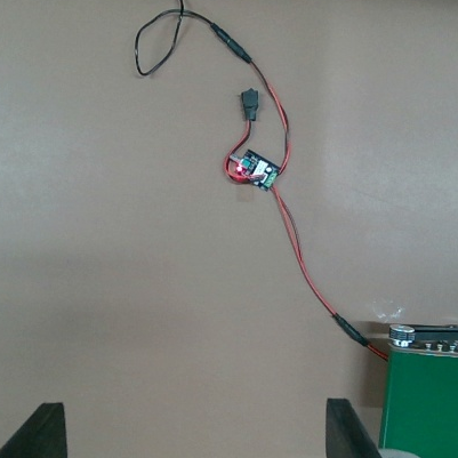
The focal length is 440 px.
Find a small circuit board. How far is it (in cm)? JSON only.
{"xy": [251, 165], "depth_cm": 56.5}
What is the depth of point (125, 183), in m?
0.579
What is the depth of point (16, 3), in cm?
56.0
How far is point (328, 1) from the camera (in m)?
0.557
